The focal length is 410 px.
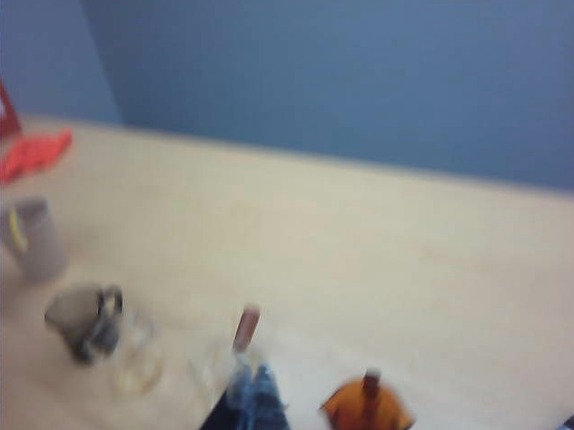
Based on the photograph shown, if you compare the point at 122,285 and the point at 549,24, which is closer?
the point at 122,285

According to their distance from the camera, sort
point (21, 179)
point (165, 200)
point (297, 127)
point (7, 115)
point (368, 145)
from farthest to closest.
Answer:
point (297, 127) > point (368, 145) > point (7, 115) > point (21, 179) > point (165, 200)

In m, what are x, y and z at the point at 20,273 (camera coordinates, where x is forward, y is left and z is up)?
(0.591, 0.376, -0.083)

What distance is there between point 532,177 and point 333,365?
151.4cm

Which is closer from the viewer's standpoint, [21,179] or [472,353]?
[472,353]

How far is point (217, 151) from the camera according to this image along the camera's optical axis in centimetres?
83.4

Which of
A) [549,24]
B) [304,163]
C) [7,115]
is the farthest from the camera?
[549,24]

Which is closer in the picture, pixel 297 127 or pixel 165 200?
pixel 165 200

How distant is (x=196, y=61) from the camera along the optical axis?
2.10 metres

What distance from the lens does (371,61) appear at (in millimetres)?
1662

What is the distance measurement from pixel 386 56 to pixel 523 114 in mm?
549

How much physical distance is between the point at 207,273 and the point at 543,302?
0.40m

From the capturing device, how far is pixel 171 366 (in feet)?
1.45

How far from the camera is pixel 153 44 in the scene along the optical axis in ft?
7.18

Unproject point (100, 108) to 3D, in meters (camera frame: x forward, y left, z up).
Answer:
(2.596, 1.160, 0.664)

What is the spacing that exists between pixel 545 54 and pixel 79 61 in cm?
232.6

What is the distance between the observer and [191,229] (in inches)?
24.98

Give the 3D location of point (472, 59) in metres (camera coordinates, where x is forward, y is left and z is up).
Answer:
(1.471, -0.664, 0.557)

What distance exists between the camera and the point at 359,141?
1908mm

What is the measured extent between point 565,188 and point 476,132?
15.21 inches

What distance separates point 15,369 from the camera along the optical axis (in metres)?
0.46

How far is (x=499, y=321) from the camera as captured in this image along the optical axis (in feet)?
1.46

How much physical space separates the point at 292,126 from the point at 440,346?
171.4cm
